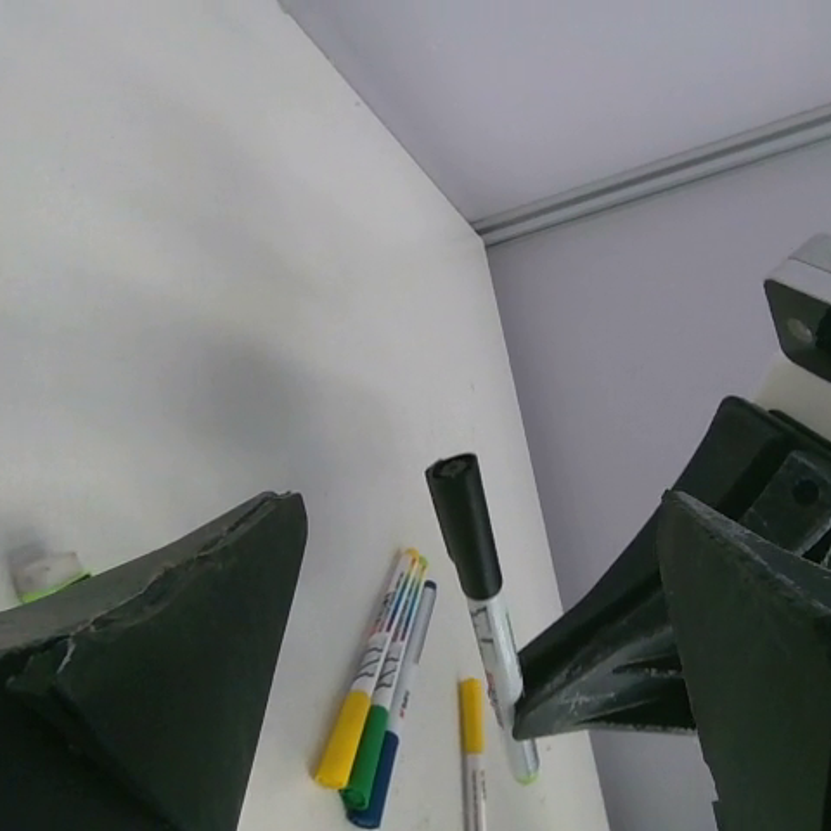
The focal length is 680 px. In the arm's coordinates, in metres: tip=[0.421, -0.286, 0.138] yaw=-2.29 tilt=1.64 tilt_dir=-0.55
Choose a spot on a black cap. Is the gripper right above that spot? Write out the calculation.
Black cap: at (457, 492)
Spot straight below the gripper: (461, 508)
Offset right in the picture ≈ -0.002 m
Offset up in the picture ≈ 0.004 m
Picture right, in the arm's axes = (cos(yaw), sin(yaw)) = (cos(-2.29), sin(-2.29)) = (-0.659, -0.752)
Picture up, in the arm's axes = (-sin(yaw), cos(yaw)) = (0.752, -0.659)
Move = offset right × picture right + offset up × picture up = -0.002 × (-0.659, -0.752) + 0.004 × (0.752, -0.659) = (0.004, -0.001) m
Goal = tip + move = (0.421, -0.286) + (0.004, -0.001) = (0.425, -0.287) m
Distance to move = √(0.004² + (-0.001)²) = 0.004 m
Lined up (within 0.02 m)? 0.004 < 0.02, so yes
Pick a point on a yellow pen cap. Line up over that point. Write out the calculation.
Yellow pen cap: at (468, 688)
Spot straight below the gripper: (461, 508)
Offset right in the picture ≈ 0.254 m
Offset up in the picture ≈ 0.109 m, after correcting for the viewing angle (in raw pixels, the point is below the landing spot)
Picture right, in the arm's axes = (cos(yaw), sin(yaw)) = (cos(-2.29), sin(-2.29)) = (-0.659, -0.752)
Picture up, in the arm's axes = (-sin(yaw), cos(yaw)) = (0.752, -0.659)
Move = offset right × picture right + offset up × picture up = 0.254 × (-0.659, -0.752) + 0.109 × (0.752, -0.659) = (-0.085, -0.263) m
Goal = tip + move = (0.421, -0.286) + (-0.085, -0.263) = (0.336, -0.549) m
Distance to move = √((-0.085)² + (-0.263)²) = 0.276 m
Lined up already (within 0.02 m)? 0.276 ≥ 0.02, so no
